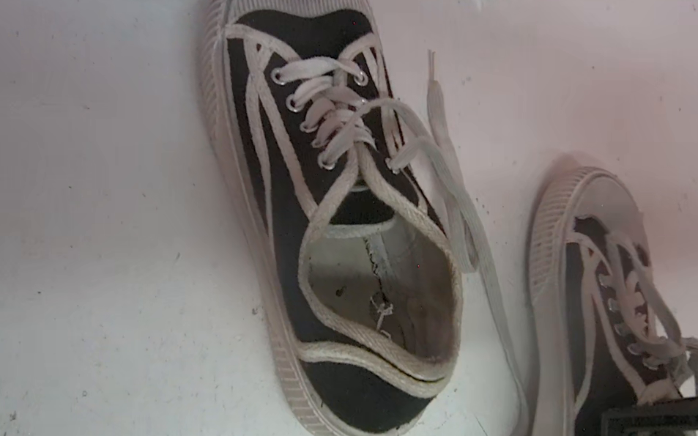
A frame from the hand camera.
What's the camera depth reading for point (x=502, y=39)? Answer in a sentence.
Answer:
The distance from the camera to point (x=502, y=39) is 353 mm.
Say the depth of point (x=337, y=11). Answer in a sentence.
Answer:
By my estimate, point (x=337, y=11) is 261 mm from the camera.
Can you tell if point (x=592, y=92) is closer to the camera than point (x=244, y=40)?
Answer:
nope
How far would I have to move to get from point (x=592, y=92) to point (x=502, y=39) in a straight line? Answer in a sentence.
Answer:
Point (x=592, y=92) and point (x=502, y=39) are 91 mm apart.
